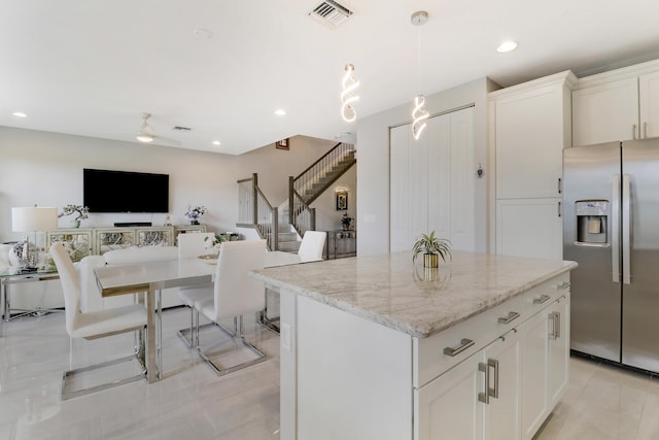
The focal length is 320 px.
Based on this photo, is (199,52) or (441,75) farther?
(441,75)

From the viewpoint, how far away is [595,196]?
2.61m

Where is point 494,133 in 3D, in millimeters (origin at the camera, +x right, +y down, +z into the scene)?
(1686, -883, 3232)

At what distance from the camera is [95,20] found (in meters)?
2.25

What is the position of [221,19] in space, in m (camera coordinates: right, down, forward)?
(-0.76, -1.42, 2.23)

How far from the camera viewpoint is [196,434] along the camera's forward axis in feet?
5.95

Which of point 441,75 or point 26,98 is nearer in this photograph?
point 441,75

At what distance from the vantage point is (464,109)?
3406 mm

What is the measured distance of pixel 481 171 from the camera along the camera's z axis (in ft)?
10.7

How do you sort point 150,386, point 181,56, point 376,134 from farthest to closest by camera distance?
point 376,134, point 181,56, point 150,386

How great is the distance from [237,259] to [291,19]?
182 cm

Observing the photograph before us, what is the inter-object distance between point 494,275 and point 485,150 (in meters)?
2.07

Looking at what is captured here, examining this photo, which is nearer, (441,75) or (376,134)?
(441,75)

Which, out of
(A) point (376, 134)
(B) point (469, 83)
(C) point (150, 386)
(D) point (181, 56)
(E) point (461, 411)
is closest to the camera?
(E) point (461, 411)

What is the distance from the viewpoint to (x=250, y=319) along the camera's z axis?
3.76 meters

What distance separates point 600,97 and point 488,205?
132cm

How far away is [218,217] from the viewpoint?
7.47m

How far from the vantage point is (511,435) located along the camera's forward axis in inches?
54.7

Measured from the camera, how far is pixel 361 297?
1169 millimetres

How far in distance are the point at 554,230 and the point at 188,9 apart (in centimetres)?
345

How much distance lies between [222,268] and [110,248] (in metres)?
4.29

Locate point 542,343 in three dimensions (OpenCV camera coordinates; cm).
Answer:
(111, 64, 165)

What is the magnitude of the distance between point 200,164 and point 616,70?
701 centimetres
